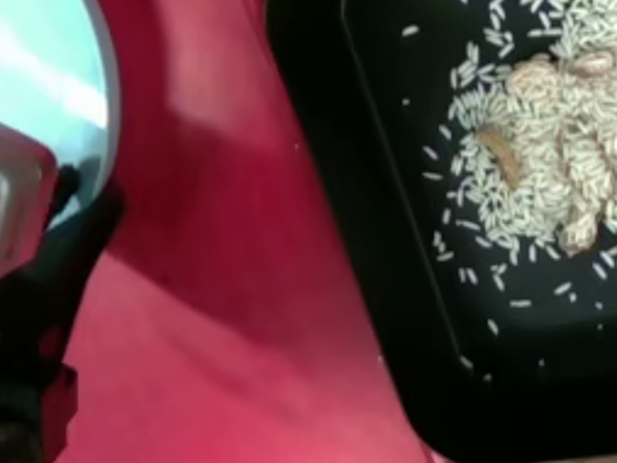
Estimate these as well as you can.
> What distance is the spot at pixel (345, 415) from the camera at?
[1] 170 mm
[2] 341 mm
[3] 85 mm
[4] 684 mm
2
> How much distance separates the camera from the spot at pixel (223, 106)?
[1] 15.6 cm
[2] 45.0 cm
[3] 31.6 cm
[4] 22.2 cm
3
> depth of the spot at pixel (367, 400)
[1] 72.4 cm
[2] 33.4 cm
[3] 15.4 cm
2
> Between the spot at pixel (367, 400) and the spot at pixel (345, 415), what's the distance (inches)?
0.5 in
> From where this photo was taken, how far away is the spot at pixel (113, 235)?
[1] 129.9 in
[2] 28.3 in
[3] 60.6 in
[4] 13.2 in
4
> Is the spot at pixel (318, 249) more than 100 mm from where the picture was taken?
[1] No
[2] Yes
2
